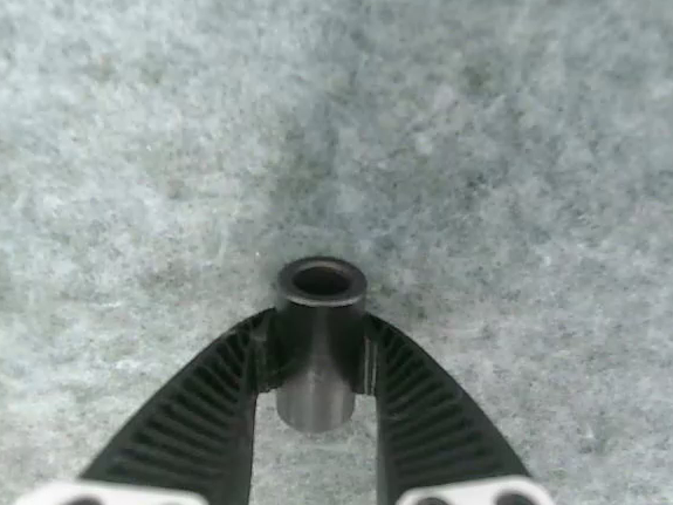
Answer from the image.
(1) Tell which is farther away: the spot at pixel 226,57 or the spot at pixel 361,439.
Solution: the spot at pixel 361,439
(2) what is distance of the spot at pixel 272,136 to the camera
Solution: 10.9 cm
(3) I'd like the distance from the camera to the spot at pixel 61,424.
Solution: 14.3 cm
(4) Length of the straight line joining the spot at pixel 464,210 and the spot at pixel 61,424?
Solution: 11.8 cm
(5) Need depth of the spot at pixel 630,15 from the camera.
Solution: 9.5 cm
